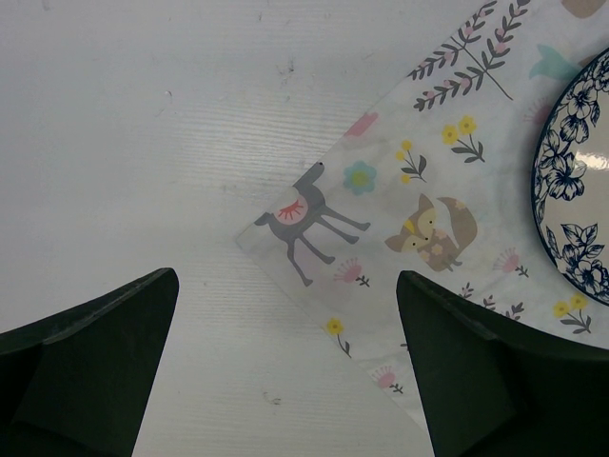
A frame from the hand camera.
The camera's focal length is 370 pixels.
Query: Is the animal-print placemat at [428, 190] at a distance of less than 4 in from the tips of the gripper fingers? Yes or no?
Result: No
